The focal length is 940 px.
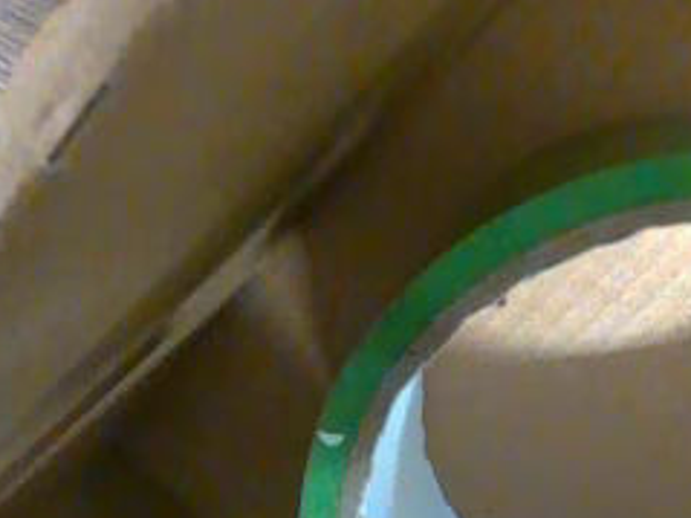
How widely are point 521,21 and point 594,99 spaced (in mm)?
15

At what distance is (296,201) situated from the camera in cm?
14.7

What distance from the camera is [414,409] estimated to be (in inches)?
5.87

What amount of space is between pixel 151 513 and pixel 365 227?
2.52 inches

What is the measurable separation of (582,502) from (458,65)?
7.1 centimetres

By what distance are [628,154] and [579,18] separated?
0.02 m

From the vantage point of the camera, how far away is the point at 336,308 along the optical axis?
151 millimetres

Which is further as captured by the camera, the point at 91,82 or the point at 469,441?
the point at 469,441

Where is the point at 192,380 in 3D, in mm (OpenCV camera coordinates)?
(-26, 20, 159)

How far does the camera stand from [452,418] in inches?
5.93

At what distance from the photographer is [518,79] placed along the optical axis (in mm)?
137

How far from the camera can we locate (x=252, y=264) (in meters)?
0.15

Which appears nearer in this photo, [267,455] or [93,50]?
[93,50]

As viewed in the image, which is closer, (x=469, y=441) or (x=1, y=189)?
(x=1, y=189)

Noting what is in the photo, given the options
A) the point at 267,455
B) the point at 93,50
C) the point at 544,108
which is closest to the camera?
the point at 93,50

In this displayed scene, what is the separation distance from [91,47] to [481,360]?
0.11 m

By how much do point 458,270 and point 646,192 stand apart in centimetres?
1.9

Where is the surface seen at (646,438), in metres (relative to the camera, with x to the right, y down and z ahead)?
(0.046, 0.027, 0.144)

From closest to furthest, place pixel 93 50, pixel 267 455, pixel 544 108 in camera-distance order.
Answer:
pixel 93 50, pixel 544 108, pixel 267 455

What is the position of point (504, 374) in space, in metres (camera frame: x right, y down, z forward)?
(0.025, 0.018, 0.147)

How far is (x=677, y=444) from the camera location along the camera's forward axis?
0.14 meters

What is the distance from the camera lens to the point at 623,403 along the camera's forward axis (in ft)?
0.47

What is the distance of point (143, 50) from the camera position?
45 millimetres
